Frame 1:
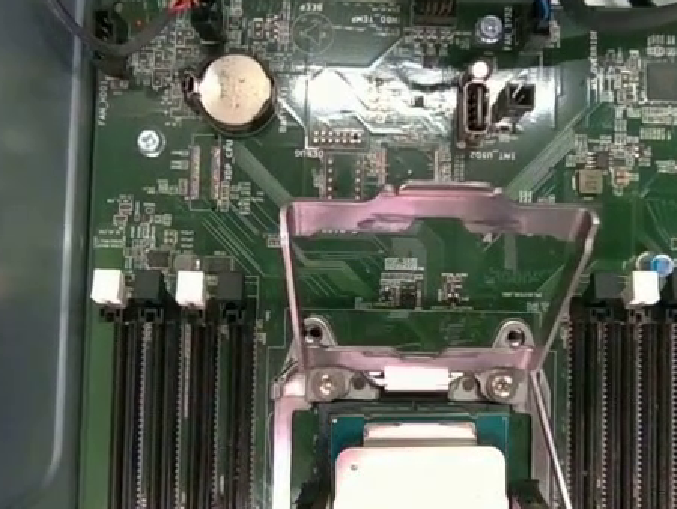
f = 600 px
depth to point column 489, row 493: 143 millimeters
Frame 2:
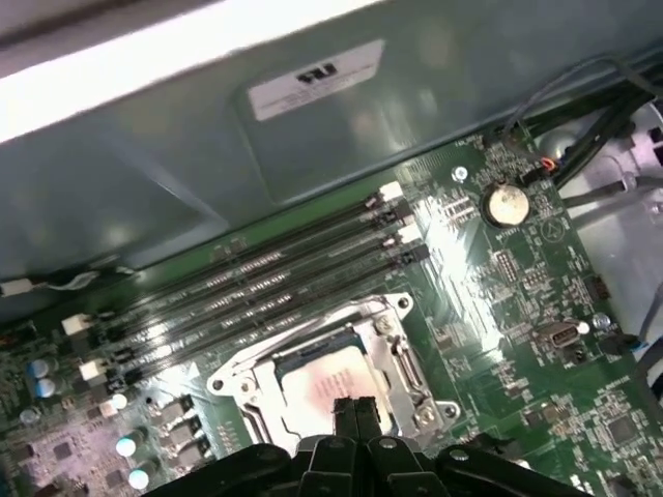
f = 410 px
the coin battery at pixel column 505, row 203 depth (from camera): 198 millimeters
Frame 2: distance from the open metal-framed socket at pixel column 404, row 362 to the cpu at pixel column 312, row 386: 43 millimeters
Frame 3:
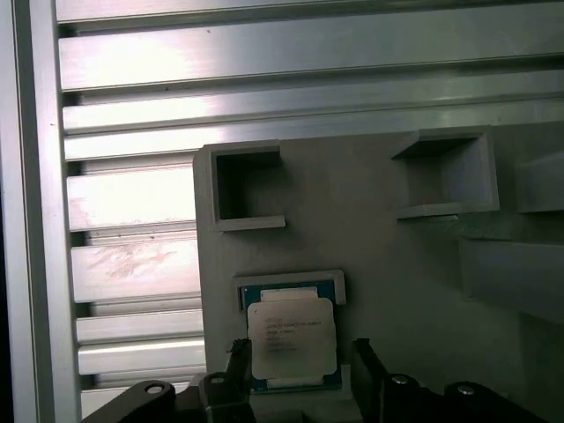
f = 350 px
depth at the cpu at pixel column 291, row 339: 172 millimeters
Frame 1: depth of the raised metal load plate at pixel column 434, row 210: 165 millimeters
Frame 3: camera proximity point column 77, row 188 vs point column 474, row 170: point column 474, row 170
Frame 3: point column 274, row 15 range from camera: 200 millimeters
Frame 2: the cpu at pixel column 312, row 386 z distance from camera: 184 millimeters
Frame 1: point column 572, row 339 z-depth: 161 millimeters
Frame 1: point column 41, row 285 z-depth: 152 millimeters
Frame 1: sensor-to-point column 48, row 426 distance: 157 millimeters
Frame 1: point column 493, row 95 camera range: 167 millimeters
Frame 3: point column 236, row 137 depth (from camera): 197 millimeters
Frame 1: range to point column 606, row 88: 166 millimeters
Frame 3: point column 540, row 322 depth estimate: 189 millimeters
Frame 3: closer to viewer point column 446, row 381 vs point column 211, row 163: point column 211, row 163
